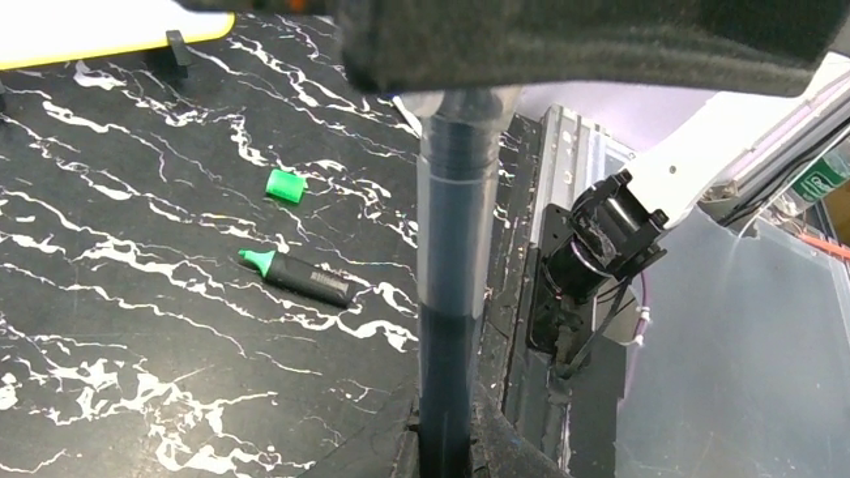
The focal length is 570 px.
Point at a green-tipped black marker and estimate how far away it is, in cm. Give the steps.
Position in the image: (298, 277)
Endpoints: (239, 254), (351, 297)
Apparent size = √((351 - 239)² + (297 - 254)²) = 120 px
True size ≈ 9.9 cm
Depth = focal length × true size / apparent size = 570 × 9.9 / 120 = 47.0 cm
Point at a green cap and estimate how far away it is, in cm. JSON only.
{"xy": [283, 183], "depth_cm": 51.6}
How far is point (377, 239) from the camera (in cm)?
54.3
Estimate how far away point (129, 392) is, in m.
0.391
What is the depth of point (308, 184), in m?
0.541
